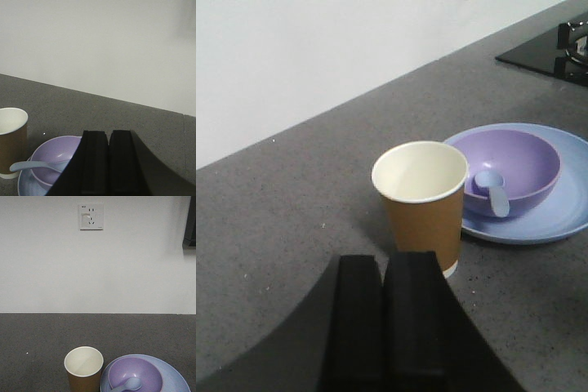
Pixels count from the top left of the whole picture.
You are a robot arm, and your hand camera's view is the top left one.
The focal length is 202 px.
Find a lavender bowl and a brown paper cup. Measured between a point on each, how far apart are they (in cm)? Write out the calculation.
Lavender bowl: pixel (53, 154), depth ≈ 45.7 cm
Brown paper cup: pixel (3, 139), depth ≈ 36.7 cm
Offset across the image ≈ 8.6 cm
Depth offset = 45.7 - 36.7 = 9.0 cm
Straight-line distance = √(offset across the image² + depth offset²) = √(8.6² + 9.0²) = 12.4 cm
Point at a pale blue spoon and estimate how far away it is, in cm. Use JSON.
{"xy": [31, 165], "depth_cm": 37.4}
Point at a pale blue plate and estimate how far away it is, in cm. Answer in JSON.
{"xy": [24, 183], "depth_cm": 39.8}
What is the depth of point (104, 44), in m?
0.698
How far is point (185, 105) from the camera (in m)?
0.697
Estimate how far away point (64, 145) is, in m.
0.467
